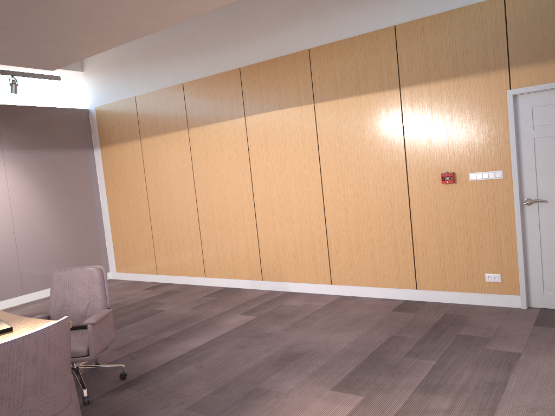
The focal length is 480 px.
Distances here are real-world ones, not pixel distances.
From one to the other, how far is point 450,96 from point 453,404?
3.11 meters

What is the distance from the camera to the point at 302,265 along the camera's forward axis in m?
6.24

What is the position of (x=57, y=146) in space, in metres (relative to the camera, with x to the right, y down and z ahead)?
(-3.63, -1.02, 7.94)

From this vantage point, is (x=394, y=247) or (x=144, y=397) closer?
(x=144, y=397)

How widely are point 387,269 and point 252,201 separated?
2.07 metres

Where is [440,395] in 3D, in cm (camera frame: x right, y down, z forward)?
(110, 126, 323)

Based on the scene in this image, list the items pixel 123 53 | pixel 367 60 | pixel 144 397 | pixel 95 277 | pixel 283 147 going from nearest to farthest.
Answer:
1. pixel 144 397
2. pixel 95 277
3. pixel 367 60
4. pixel 283 147
5. pixel 123 53

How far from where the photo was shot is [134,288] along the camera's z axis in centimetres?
760

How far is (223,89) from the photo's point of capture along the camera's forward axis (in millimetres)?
6643

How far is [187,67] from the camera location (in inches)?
275

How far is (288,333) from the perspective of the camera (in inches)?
188

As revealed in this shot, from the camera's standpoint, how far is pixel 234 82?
256 inches

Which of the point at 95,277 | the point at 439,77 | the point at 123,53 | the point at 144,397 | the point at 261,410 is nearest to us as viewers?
the point at 261,410

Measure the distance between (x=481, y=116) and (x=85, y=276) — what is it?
4.03m

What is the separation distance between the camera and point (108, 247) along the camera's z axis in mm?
8576

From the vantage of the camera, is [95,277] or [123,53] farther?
[123,53]

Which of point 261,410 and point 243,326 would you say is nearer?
point 261,410

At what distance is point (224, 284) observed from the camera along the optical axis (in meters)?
7.08

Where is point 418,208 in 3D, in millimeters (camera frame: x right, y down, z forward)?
(1544, 3, 5275)

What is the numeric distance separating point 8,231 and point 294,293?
443cm

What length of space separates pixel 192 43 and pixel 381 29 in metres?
2.88

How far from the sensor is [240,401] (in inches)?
135

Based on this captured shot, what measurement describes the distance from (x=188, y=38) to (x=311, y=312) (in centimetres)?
426
